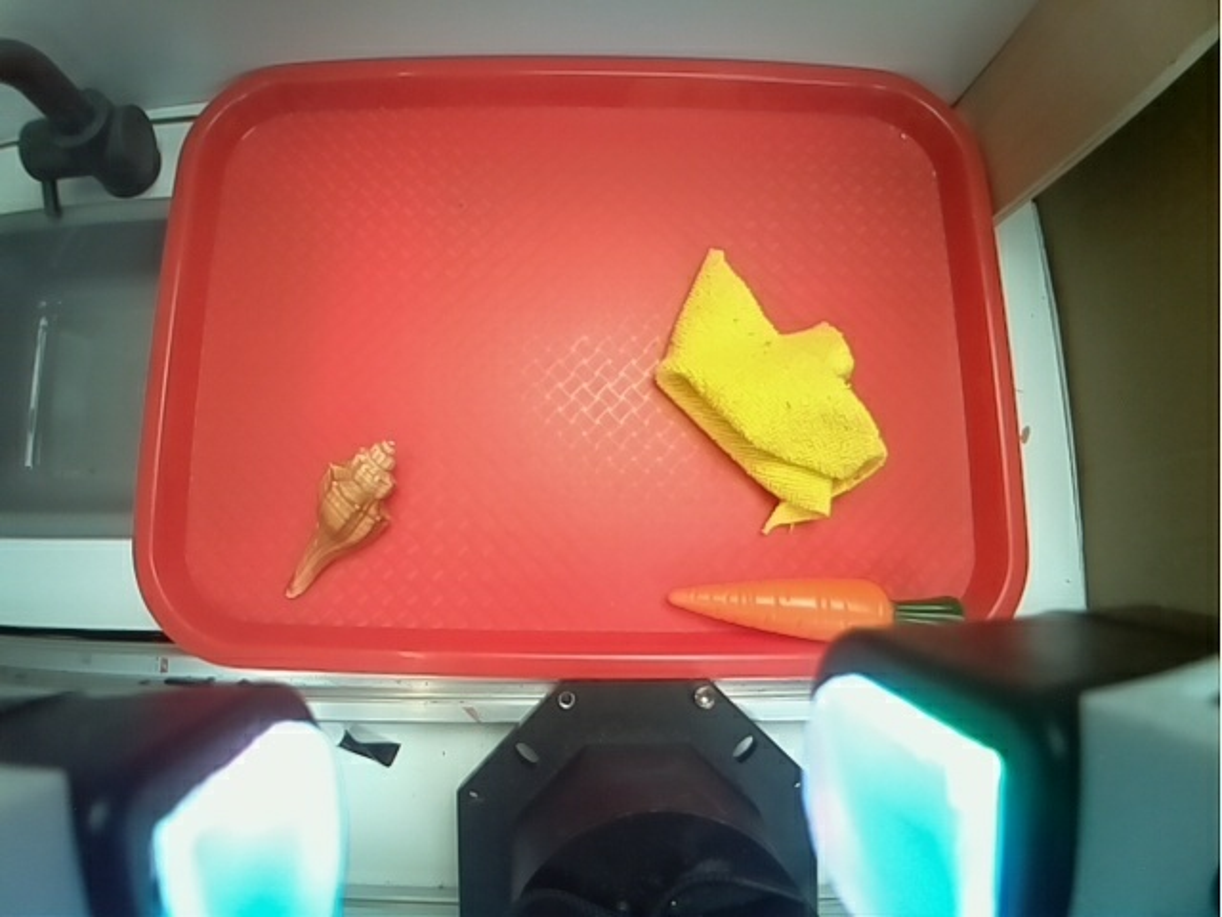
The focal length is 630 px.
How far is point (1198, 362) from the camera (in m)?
0.260
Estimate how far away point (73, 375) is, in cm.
31.4
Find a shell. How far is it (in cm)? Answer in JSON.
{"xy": [346, 514], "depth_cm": 28.2}
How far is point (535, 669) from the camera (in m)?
0.290
